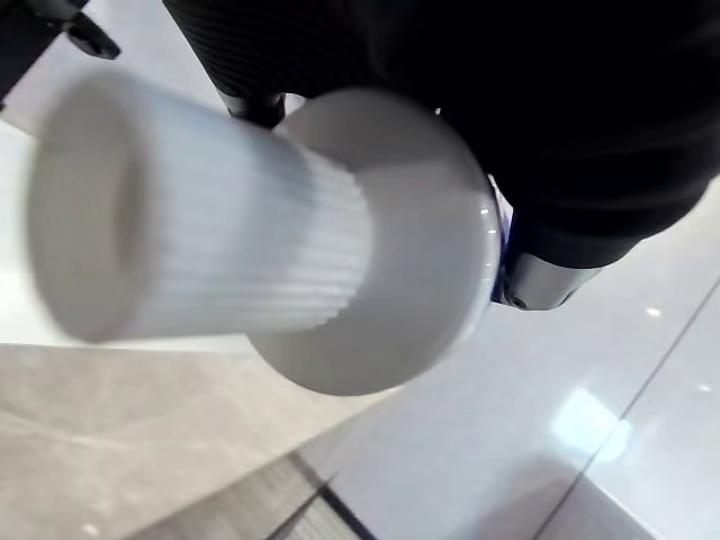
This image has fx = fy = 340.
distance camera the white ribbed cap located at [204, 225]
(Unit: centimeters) Its depth is about 4.8 cm.
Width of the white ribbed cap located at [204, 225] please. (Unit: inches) Close to 1.4 in.
